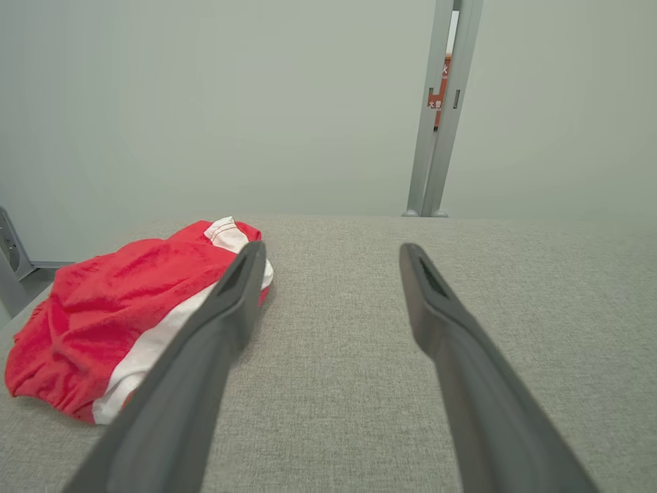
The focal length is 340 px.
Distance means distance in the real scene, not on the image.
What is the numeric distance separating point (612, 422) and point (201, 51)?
74.2 centimetres

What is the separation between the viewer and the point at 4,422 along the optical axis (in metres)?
0.203

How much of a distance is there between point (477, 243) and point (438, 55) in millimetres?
420

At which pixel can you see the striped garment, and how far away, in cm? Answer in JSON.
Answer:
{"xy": [117, 322], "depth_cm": 20.1}

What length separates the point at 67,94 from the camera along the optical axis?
62.7 centimetres

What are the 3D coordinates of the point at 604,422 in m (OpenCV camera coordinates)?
(0.174, 0.111, 0.208)

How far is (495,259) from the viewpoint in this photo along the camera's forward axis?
0.360 m

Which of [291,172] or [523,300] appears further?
[291,172]

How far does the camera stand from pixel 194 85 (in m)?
0.628

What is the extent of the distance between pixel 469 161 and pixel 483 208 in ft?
0.406

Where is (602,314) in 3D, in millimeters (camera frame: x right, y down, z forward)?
(237, 59, 286)

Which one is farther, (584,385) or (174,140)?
(174,140)

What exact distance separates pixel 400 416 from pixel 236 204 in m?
0.637

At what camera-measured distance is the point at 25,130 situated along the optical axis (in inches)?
25.94

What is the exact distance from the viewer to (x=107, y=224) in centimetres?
77.6

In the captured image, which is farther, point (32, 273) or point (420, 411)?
point (32, 273)

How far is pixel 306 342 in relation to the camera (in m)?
0.256

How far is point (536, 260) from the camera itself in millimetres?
360
